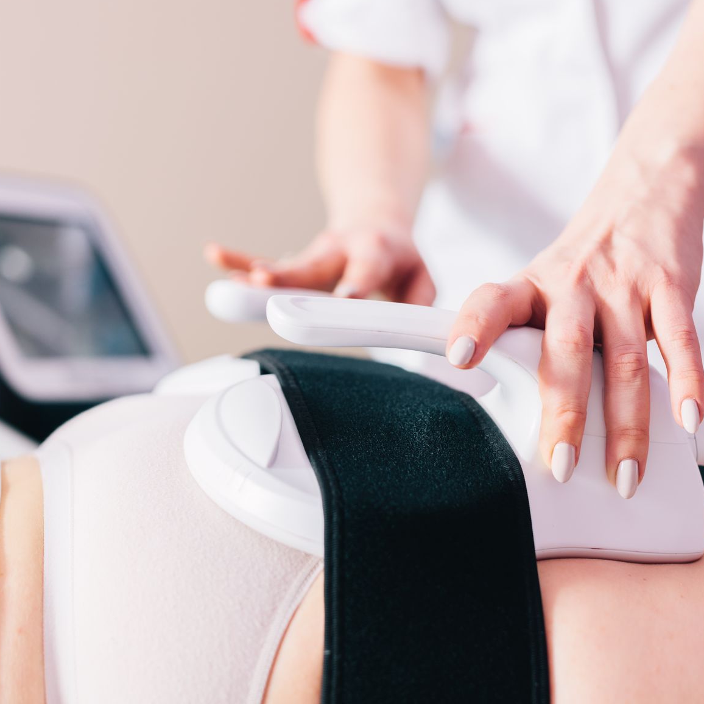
<question>How far does the camera sit from the white handle grip at (394, 330)?
A) 16.2 centimetres
B) 7.7 centimetres
C) 34.1 centimetres
D) 71.8 centimetres</question>
<answer>D) 71.8 centimetres</answer>
<question>how far away is the spot at pixel (287, 446) from the camera in this shot
A) 148.8 centimetres
B) 72.5 centimetres
C) 305.4 centimetres
D) 35.3 centimetres</question>
<answer>B) 72.5 centimetres</answer>
<question>What's the distance to the spot at pixel (176, 520) from the camera position?
A) 70.8 centimetres
B) 116.6 centimetres</question>
<answer>A) 70.8 centimetres</answer>
